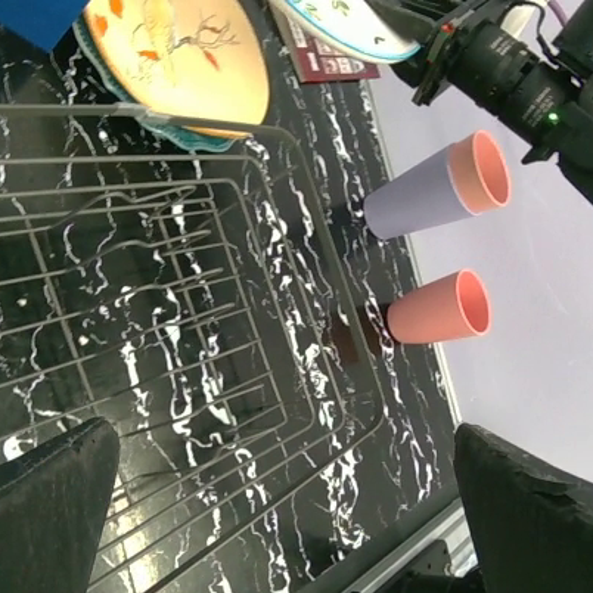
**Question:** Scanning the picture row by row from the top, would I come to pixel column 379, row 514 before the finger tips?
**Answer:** No

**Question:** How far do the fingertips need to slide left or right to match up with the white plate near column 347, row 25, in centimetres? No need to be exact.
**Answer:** Right by 4 centimetres

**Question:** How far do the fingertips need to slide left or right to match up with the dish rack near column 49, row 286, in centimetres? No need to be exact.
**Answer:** Left by 17 centimetres

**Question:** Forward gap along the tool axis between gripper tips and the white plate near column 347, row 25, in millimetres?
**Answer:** 407 millimetres

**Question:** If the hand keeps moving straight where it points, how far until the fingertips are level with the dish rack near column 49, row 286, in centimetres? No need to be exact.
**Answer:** 21 centimetres

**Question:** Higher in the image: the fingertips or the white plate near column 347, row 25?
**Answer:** The white plate near column 347, row 25

